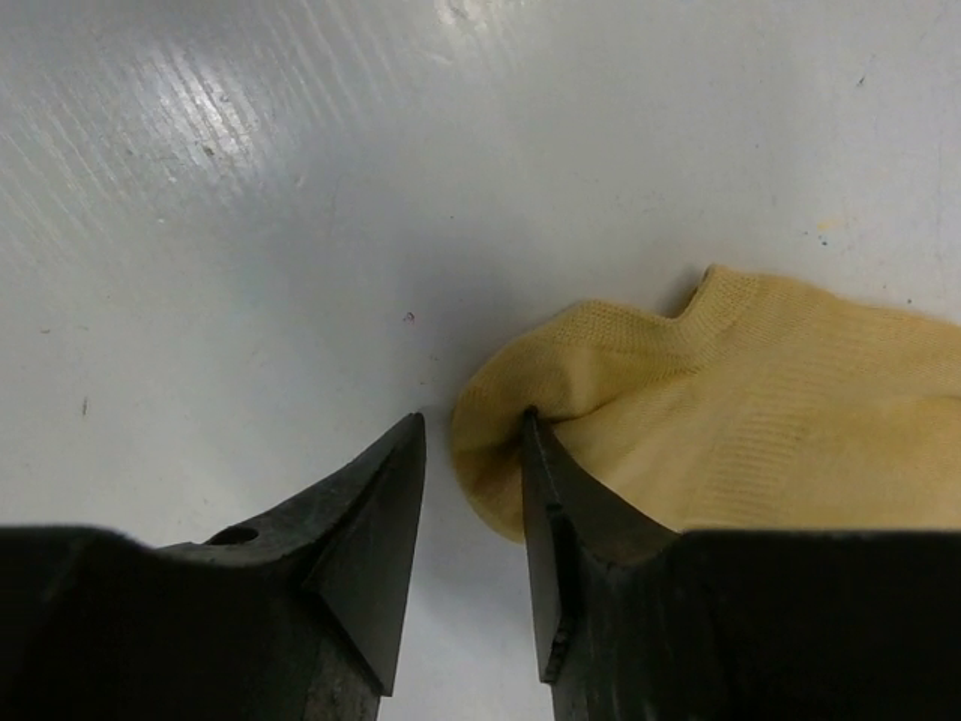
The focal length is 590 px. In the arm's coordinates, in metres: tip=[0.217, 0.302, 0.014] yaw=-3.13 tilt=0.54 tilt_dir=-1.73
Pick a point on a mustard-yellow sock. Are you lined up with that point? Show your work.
Mustard-yellow sock: pixel (778, 406)
Spot straight below the gripper: (471, 428)
Error right in the image ~ 0.083 m
Error up in the image ~ 0.001 m
Image right, in the arm's axes = (cos(yaw), sin(yaw)) = (cos(-3.13), sin(-3.13)) = (-1.000, -0.012)
Image up, in the arm's axes = (-sin(yaw), cos(yaw)) = (0.012, -1.000)
Move = error right * image right + error up * image up = 0.083 * (-1.000, -0.012) + 0.001 * (0.012, -1.000) = (-0.083, -0.002) m
New position = tip + move = (0.217, 0.302) + (-0.083, -0.002) = (0.134, 0.300) m
Length of the move = sqrt((-0.083)**2 + (-0.002)**2) = 0.083 m
Lined up (within 0.02 m)? 0.083 >= 0.02, so no
